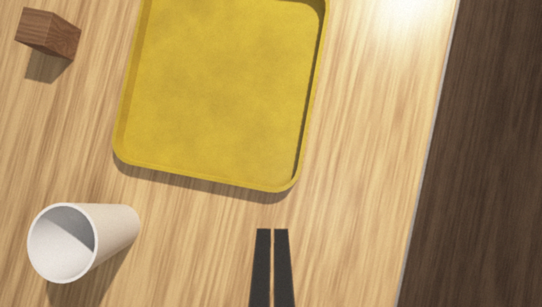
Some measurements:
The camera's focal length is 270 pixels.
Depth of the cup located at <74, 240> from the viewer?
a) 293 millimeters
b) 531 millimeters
a
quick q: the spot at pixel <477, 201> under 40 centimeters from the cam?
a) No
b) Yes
a
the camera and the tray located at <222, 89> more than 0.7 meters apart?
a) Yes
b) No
b
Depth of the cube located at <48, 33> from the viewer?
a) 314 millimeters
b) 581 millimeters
a
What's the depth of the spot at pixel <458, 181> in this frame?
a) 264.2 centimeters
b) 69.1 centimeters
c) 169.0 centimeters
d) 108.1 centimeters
b
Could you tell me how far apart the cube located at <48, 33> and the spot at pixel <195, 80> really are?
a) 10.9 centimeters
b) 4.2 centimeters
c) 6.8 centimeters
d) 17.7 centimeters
d
